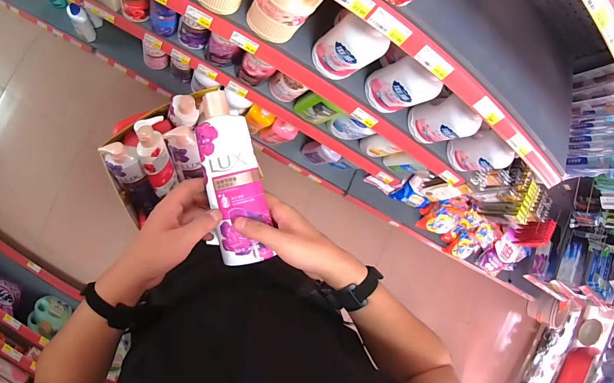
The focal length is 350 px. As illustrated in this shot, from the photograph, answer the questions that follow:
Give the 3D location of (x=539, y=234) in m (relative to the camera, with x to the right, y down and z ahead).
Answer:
(1.093, 0.234, 1.340)

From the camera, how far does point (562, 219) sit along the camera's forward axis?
1283mm

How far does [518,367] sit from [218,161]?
311.7 centimetres

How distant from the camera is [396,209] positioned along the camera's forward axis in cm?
160.2

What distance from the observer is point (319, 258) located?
39.2 cm

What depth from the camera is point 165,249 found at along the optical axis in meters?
0.349

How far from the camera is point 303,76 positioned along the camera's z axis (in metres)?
0.716

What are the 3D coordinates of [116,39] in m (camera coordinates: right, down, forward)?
(-0.701, -0.553, 1.035)

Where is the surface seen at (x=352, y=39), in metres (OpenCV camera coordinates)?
(0.087, -0.267, 0.567)

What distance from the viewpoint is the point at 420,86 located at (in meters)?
0.594

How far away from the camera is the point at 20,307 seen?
895 millimetres

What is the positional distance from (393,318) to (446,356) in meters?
0.110

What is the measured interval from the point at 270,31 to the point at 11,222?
1461mm

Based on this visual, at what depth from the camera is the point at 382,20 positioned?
0.423 metres

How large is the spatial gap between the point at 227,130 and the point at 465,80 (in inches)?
14.21

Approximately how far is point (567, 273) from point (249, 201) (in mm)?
1845

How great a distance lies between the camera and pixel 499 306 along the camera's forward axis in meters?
2.095
